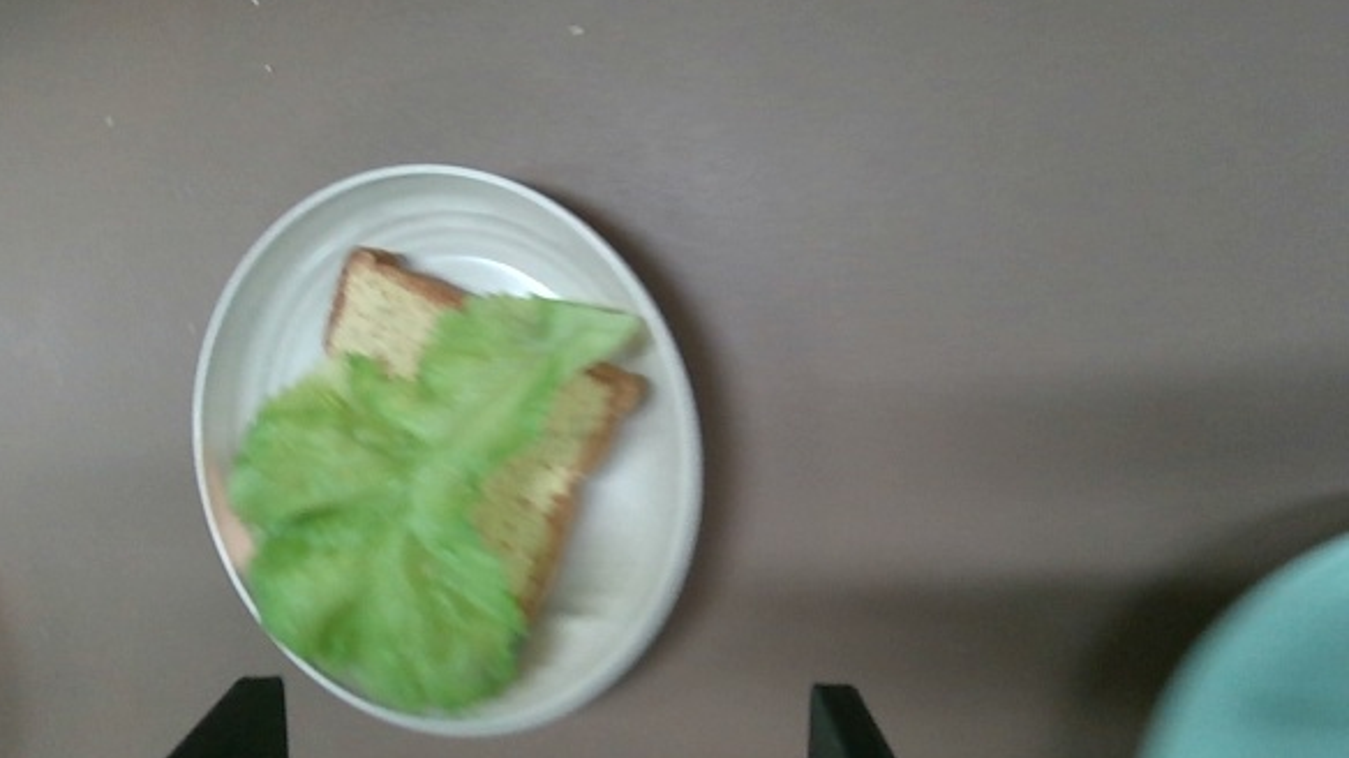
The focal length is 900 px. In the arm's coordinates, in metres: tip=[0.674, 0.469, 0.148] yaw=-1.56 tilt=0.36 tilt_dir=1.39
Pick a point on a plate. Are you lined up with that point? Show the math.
Plate: pixel (650, 544)
Going straight down, the gripper lands at: (732, 530)
Gap right in the image ≈ -0.027 m
Gap up in the image ≈ -0.004 m
Image right, in the arm's axes = (cos(yaw), sin(yaw)) = (cos(-1.56), sin(-1.56)) = (0.011, -1.000)
Image up, in the arm's axes = (-sin(yaw), cos(yaw)) = (1.000, 0.011)
Move = gap right * image right + gap up * image up = -0.027 * (0.011, -1.000) + (-0.004) * (1.000, 0.011) = (-0.004, 0.027) m
New position = tip + move = (0.674, 0.469) + (-0.004, 0.027) = (0.670, 0.496) m
Length of the move = sqrt((-0.004)^2 + 0.027^2) = 0.027 m
Lined up (within 0.02 m)? 0.027 >= 0.02, so no
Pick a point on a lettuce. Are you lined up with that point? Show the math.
Lettuce: pixel (398, 525)
Going straight down, the gripper lands at: (732, 530)
Gap right in the image ≈ -0.109 m
Gap up in the image ≈ 0.003 m
Image right, in the arm's axes = (cos(yaw), sin(yaw)) = (cos(-1.56), sin(-1.56)) = (0.011, -1.000)
Image up, in the arm's axes = (-sin(yaw), cos(yaw)) = (1.000, 0.011)
Move = gap right * image right + gap up * image up = -0.109 * (0.011, -1.000) + 0.003 * (1.000, 0.011) = (0.002, 0.109) m
New position = tip + move = (0.674, 0.469) + (0.002, 0.109) = (0.676, 0.578) m
Length of the move = sqrt(0.002^2 + 0.109^2) = 0.109 m
Lined up (within 0.02 m)? 0.109 >= 0.02, so no
